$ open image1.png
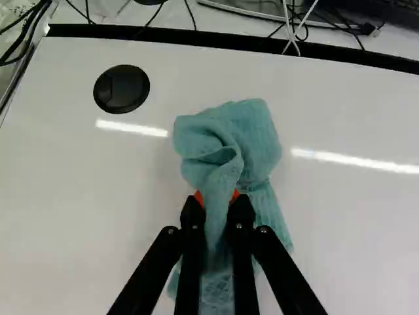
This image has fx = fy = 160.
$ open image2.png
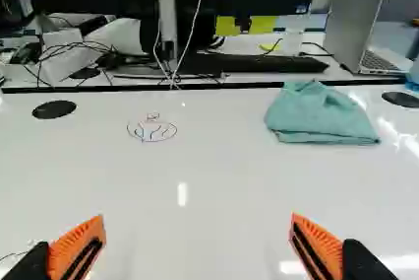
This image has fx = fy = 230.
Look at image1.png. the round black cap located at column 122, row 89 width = 3.5 in
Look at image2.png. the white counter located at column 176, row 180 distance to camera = 13.3 in
